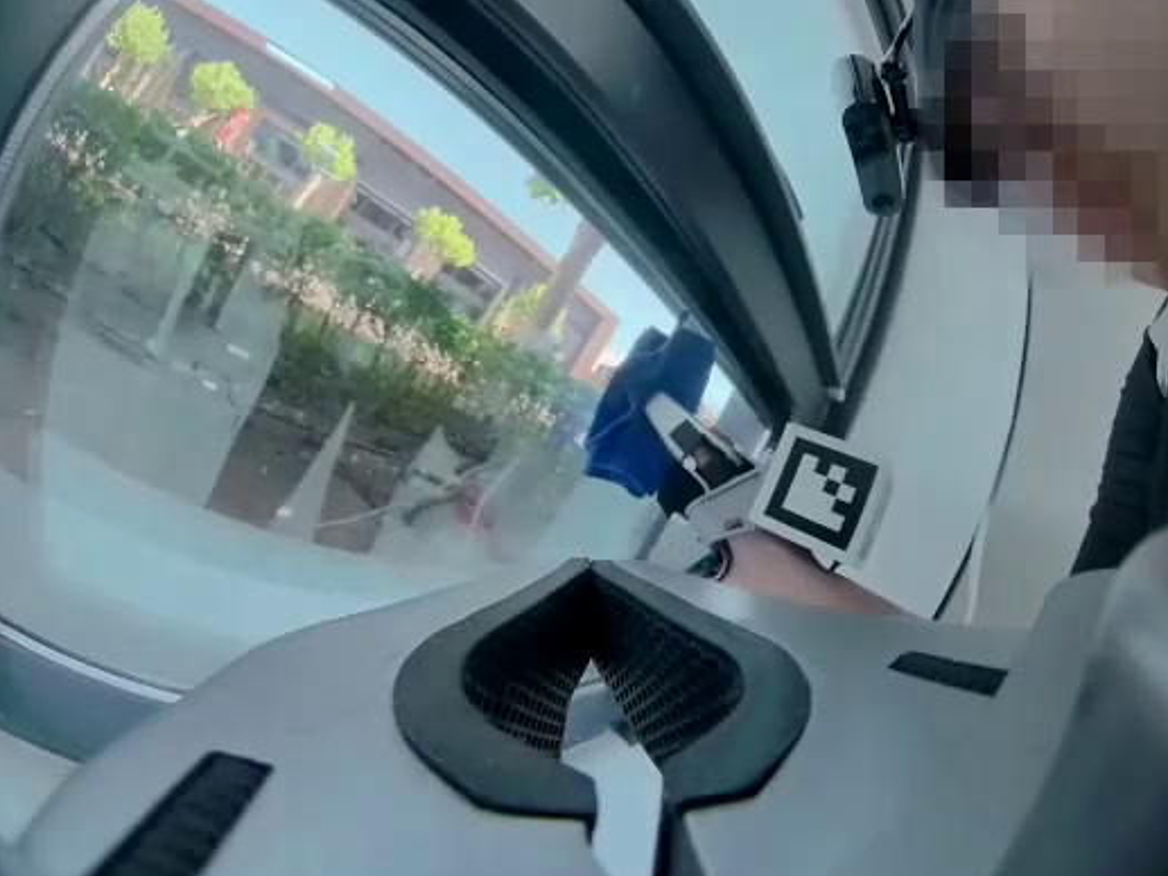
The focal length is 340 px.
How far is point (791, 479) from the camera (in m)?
0.17
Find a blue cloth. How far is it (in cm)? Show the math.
Location: (626, 452)
Endpoints: (616, 482), (680, 328)
Size in the image = sqrt((680 - 616)**2 + (482 - 328)**2) = 167 px
True size ~ 14.0 cm
Depth = focal length * true size / size in the image = 340 * 14.0 / 167 = 28.5 cm
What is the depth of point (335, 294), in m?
0.20
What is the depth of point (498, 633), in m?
0.07
